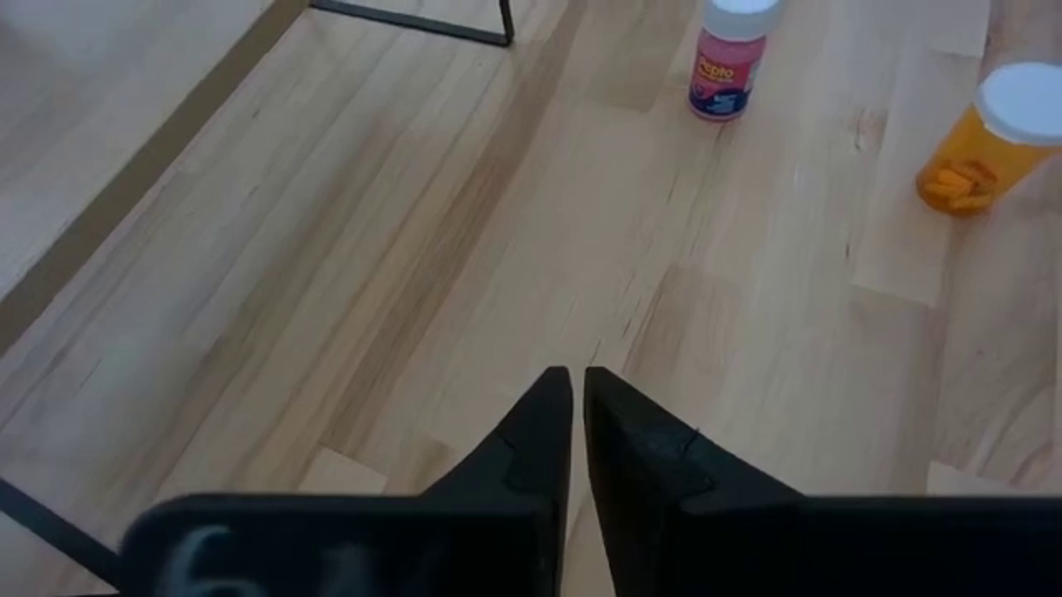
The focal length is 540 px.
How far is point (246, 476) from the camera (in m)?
0.28
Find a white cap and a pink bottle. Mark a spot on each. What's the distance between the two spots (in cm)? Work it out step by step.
White cap: at (1019, 93), depth: about 24.5 cm
Pink bottle: at (739, 30), depth: about 28.7 cm
Gap in the image plane: about 12.4 cm
Depth gap = 28.7 - 24.5 = 4.2 cm
Total distance = sqrt(gap in the image plane^2 + depth gap^2) = sqrt(12.4^2 + 4.2^2) = 13.1 cm
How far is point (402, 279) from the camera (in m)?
0.32
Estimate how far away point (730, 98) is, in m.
0.33
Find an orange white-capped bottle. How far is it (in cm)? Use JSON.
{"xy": [1004, 138], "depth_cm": 24.4}
